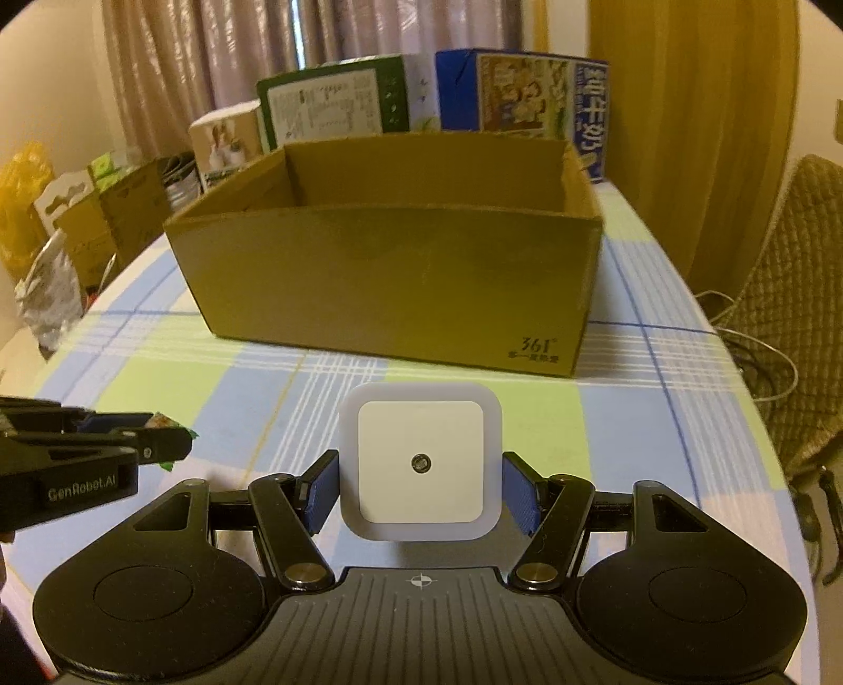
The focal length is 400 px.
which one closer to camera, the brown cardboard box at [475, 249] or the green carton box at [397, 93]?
brown cardboard box
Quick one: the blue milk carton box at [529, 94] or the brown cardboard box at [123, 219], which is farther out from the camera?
brown cardboard box
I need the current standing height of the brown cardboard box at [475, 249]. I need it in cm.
12.8
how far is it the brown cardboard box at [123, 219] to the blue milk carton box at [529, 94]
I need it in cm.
119.3
